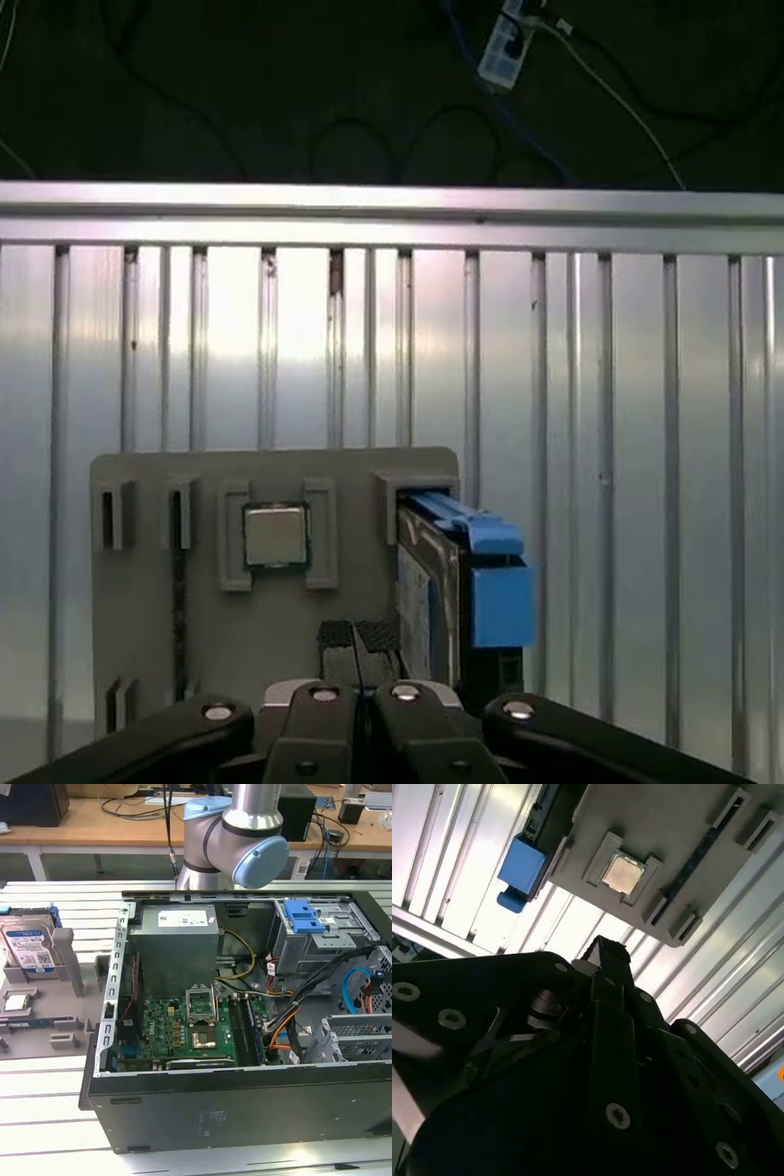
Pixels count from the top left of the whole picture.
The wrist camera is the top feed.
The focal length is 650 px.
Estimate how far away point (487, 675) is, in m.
0.22
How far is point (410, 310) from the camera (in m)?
0.38
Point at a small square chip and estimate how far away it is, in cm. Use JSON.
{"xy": [275, 534], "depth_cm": 35.2}
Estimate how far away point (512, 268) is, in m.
0.38
